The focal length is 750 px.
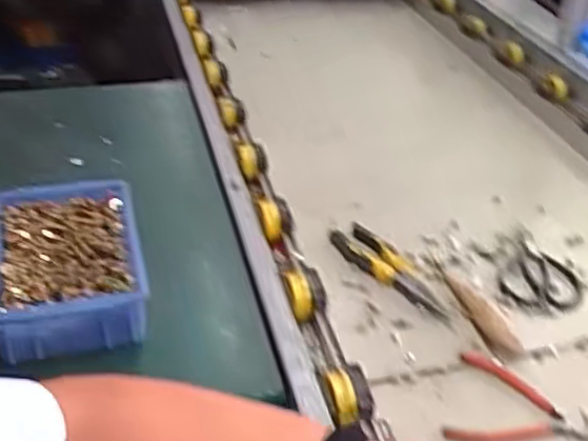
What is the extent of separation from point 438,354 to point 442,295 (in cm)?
9.7

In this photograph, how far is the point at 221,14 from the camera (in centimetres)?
163.4

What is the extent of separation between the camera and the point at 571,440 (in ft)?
2.265

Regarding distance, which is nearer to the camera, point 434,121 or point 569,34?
point 569,34

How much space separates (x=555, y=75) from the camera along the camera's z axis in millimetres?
1240

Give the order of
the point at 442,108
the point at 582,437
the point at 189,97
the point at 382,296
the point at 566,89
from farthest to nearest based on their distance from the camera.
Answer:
the point at 442,108 → the point at 566,89 → the point at 189,97 → the point at 382,296 → the point at 582,437

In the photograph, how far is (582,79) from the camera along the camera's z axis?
1209 mm

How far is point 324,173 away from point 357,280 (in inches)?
38.19

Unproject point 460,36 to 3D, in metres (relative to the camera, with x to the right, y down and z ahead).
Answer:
(0.332, -0.368, 1.482)

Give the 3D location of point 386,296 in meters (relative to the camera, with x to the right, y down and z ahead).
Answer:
(0.103, 0.084, 0.831)

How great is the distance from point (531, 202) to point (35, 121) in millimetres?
677

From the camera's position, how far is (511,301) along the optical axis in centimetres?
83.5

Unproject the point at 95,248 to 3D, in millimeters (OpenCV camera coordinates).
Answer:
(-188, 27, 711)

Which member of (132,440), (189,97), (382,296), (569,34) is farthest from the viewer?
(569,34)

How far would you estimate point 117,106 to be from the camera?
39.93 inches

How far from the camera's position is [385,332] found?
0.799m

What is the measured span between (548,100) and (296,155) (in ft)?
2.237

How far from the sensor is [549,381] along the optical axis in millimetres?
746

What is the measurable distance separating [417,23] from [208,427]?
51.99 inches

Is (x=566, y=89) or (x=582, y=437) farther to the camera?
(x=566, y=89)

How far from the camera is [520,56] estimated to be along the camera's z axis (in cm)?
133.4

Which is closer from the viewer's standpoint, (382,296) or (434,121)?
(382,296)

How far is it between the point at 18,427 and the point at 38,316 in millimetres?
268
